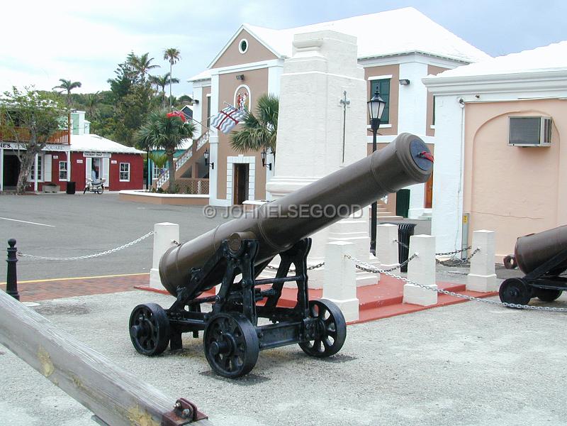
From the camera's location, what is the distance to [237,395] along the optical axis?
5.57 meters

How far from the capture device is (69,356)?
2.70m

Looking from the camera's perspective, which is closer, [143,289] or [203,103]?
[143,289]

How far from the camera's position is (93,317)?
28.5ft

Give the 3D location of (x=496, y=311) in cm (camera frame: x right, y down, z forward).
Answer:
(301, 139, 970)

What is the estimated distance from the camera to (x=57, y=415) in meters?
5.04

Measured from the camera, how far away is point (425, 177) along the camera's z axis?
529cm

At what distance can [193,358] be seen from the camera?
22.0 feet

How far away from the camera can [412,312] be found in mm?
9344

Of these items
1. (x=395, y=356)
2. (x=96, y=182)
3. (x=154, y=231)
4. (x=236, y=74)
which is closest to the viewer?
(x=395, y=356)

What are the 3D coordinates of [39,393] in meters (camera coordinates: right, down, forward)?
(-1.97, 1.45, 5.52)

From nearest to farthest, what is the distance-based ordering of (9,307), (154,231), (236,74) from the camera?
(9,307), (154,231), (236,74)

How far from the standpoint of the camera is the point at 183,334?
777cm

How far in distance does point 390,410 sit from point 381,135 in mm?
26226

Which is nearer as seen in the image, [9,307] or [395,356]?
[9,307]

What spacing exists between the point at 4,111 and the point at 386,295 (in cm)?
3382

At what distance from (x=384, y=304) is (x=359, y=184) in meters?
4.34

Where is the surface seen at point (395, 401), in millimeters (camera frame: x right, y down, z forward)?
(905, 1516, 5520)

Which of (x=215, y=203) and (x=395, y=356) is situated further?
(x=215, y=203)

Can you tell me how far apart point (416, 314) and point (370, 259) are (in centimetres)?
201

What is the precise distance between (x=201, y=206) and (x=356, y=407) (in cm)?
3104

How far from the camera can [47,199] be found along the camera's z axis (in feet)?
118

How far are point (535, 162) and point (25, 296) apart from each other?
34.0 feet
